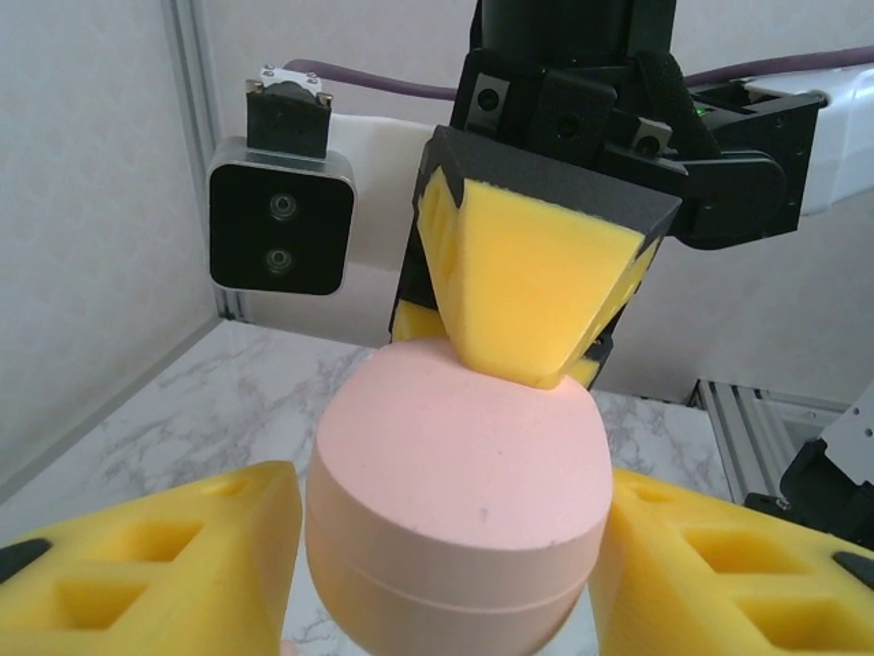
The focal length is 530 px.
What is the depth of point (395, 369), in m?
0.079
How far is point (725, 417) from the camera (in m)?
0.675
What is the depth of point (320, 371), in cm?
72.2
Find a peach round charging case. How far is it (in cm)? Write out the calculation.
Location: (459, 484)
Endpoints: (306, 497), (609, 497)
Apparent size = 609 − 306 = 303 px
True size ≈ 3.7 cm
Depth = focal length × true size / apparent size = 530 × 3.7 / 303 = 6.5 cm
